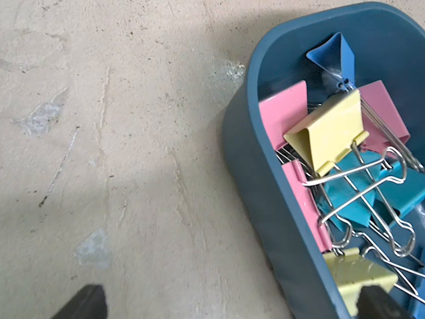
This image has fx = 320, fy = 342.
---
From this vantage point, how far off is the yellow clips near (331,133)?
Around 189 millimeters

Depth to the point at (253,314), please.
Around 184 millimeters

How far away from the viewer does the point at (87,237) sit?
Around 167 millimeters

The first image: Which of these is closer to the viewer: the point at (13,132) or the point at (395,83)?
The point at (13,132)

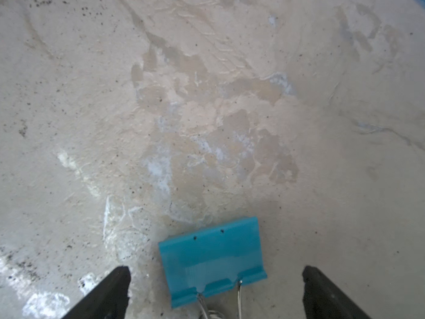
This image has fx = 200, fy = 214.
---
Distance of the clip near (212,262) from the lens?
Around 102 millimeters

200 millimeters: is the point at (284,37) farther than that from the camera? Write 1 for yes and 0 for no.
0

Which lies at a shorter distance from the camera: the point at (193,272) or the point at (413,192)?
The point at (193,272)

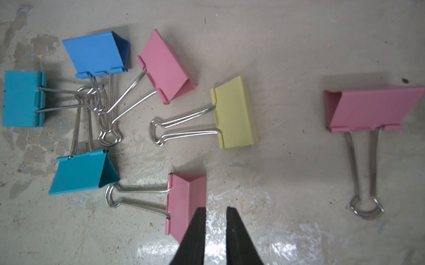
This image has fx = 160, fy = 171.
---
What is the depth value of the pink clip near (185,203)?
Around 130 millimeters

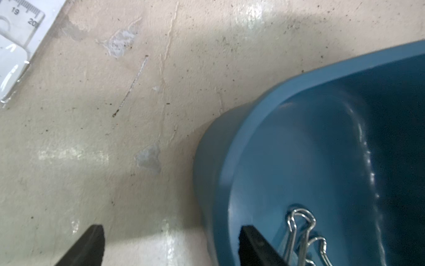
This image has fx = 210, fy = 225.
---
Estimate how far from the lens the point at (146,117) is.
Around 122 millimeters

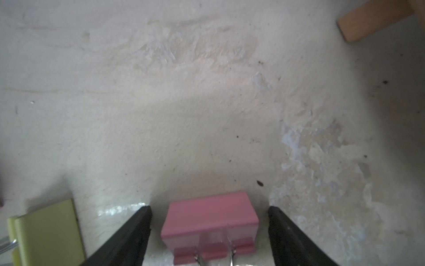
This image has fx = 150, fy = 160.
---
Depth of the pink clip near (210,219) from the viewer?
Around 83 millimeters

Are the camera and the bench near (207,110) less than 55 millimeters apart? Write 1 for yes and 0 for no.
0

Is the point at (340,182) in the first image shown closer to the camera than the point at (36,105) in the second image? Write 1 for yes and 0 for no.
0

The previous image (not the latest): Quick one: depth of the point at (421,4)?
Around 196 millimeters

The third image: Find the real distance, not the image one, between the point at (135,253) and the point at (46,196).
Around 113 millimeters

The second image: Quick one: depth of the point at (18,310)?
Around 108 millimeters

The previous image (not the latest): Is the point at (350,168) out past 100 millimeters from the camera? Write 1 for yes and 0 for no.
1

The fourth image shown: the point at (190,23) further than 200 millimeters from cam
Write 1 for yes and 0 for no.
0

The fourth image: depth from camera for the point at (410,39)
Around 194 millimeters

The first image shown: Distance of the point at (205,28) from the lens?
Around 215 millimeters

